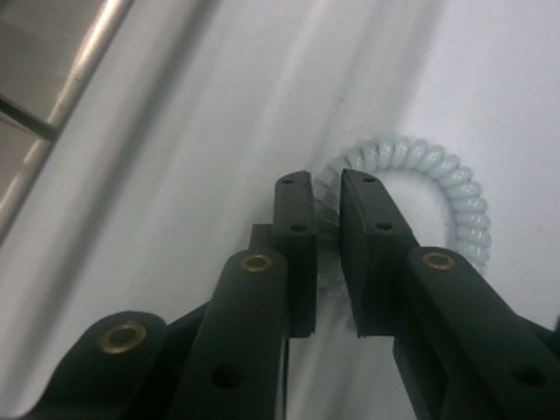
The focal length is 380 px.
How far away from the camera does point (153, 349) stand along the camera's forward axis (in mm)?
57

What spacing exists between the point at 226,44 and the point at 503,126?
91mm

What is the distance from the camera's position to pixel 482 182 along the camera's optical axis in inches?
4.31

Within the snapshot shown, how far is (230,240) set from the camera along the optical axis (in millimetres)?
112

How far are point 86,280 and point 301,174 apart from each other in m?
0.070

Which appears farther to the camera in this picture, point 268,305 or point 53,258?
point 53,258

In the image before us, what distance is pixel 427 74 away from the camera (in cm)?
11.7

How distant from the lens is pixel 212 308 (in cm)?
6.2

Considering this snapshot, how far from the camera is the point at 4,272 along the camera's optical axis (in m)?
0.116

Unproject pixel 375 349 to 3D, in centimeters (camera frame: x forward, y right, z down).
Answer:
(10.4, 2.6, 3.8)

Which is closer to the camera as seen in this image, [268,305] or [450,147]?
[268,305]

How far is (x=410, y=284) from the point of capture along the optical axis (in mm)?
67

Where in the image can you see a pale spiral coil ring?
(461, 200)

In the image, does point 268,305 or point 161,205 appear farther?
point 161,205

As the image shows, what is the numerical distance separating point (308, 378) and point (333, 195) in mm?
51

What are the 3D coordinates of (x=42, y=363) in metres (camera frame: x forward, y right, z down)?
(0.110, -0.067, 0.043)

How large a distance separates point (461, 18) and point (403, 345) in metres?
0.107

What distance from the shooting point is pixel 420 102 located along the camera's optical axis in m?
0.116
